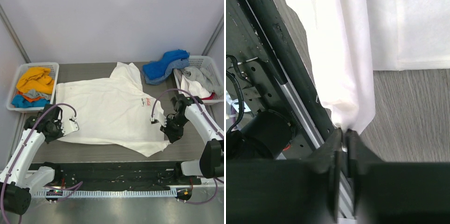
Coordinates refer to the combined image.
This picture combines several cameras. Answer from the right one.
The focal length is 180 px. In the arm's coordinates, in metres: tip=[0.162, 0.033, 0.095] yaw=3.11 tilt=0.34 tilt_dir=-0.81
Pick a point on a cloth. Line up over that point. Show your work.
Cloth: pixel (346, 74)
Going straight down, the gripper lands at: (345, 133)
Error right in the image ~ -0.005 m
Error up in the image ~ 0.043 m
Image right, in the arm's axes = (cos(yaw), sin(yaw)) = (cos(3.11), sin(3.11)) = (-1.000, 0.032)
Image up, in the arm's axes = (-sin(yaw), cos(yaw)) = (-0.032, -1.000)
Move = error right * image right + error up * image up = -0.005 * (-1.000, 0.032) + 0.043 * (-0.032, -1.000) = (0.004, -0.043) m
New position = tip + move = (0.162, 0.033) + (0.004, -0.043) = (0.166, -0.010) m
Length of the move = sqrt(0.004**2 + (-0.043)**2) = 0.043 m
Lined up already (within 0.02 m)? 0.043 >= 0.02, so no
